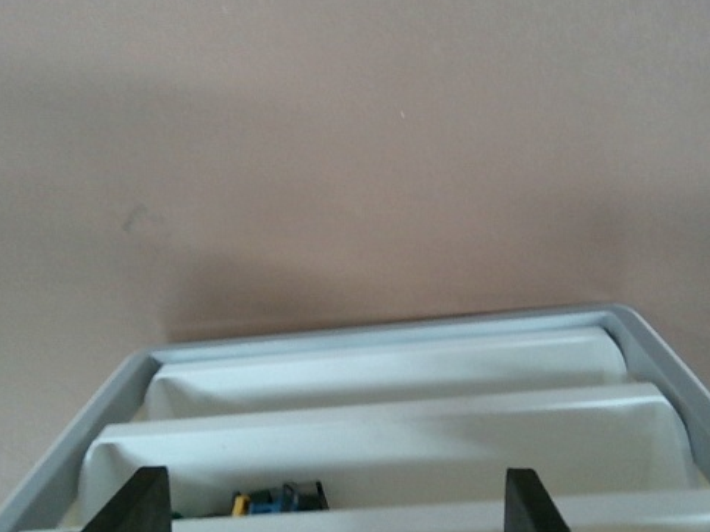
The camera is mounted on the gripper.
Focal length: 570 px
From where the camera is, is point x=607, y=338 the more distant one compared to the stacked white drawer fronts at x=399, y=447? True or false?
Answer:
True.
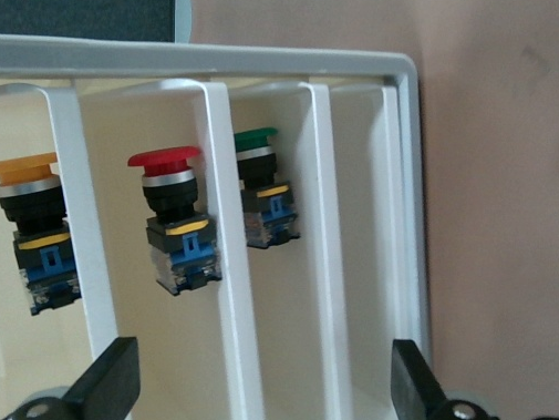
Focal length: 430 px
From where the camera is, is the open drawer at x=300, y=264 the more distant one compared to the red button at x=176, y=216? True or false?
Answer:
True.
